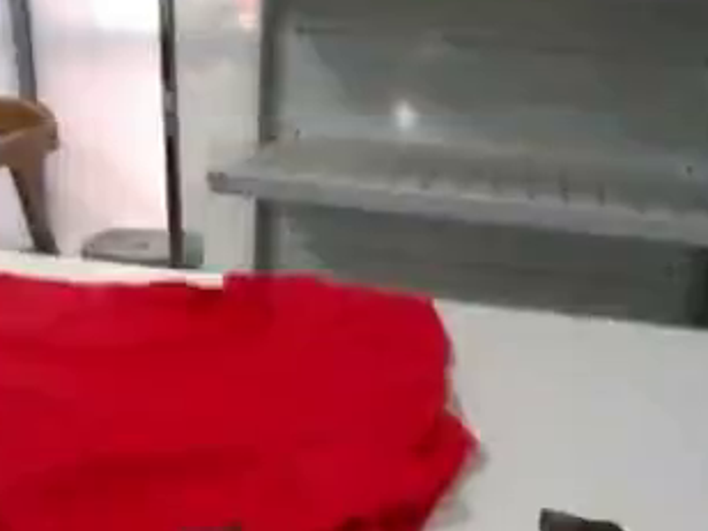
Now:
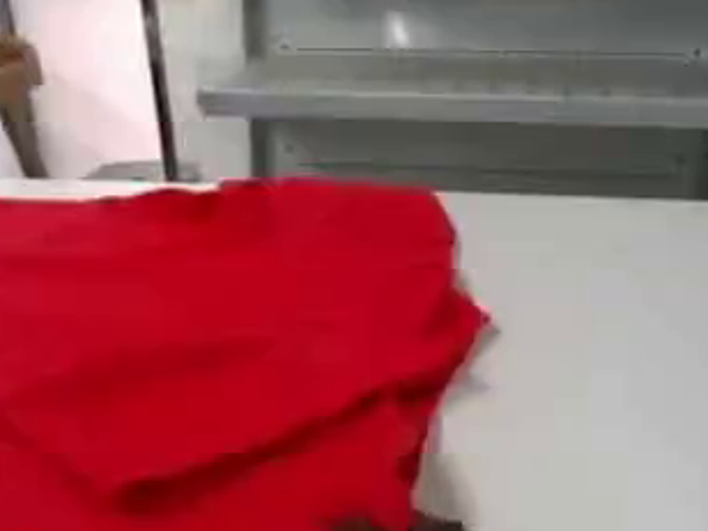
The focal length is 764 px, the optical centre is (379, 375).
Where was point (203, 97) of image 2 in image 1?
[213, 176]
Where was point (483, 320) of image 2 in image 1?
[472, 446]
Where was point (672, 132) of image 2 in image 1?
[663, 241]
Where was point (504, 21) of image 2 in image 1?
[507, 126]
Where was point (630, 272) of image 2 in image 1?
[616, 399]
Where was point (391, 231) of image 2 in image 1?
[388, 339]
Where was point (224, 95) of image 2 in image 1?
[234, 177]
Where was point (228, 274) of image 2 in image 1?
[227, 373]
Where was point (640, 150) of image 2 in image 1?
[631, 256]
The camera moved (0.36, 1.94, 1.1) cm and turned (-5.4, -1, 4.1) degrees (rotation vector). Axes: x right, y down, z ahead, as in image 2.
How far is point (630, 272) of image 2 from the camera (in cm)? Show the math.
Same point in image 1: (616, 399)
Lens distortion: small
Without the rotation = (616, 399) rotated by (5.4, 1, -4.1) degrees = (630, 309)
Shift in y = 309 - 272 = 37 px
Pixels from centre = 309 - 375 = -66 px
Depth = (focal length * move down - pixels from centre * move ahead) / shift = (764 * 1.94 - (-66) * 1.1) / 37 = (1482.16 - (-72.6)) / 37 = 1554.76 / 37 = 42.0 cm
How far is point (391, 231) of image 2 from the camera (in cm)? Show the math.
Same point in image 1: (388, 339)
Lens distortion: small
Without the rotation = (388, 339) rotated by (5.4, 1, -4.1) degrees = (396, 265)
Shift in y = 265 - 231 = 34 px
Pixels from centre = 265 - 375 = -110 px
Depth = (focal length * move down - pixels from centre * move ahead) / shift = (764 * 1.94 - (-110) * 1.1) / 34 = (1482.16 - (-121)) / 34 = 1603.16 / 34 = 47.2 cm
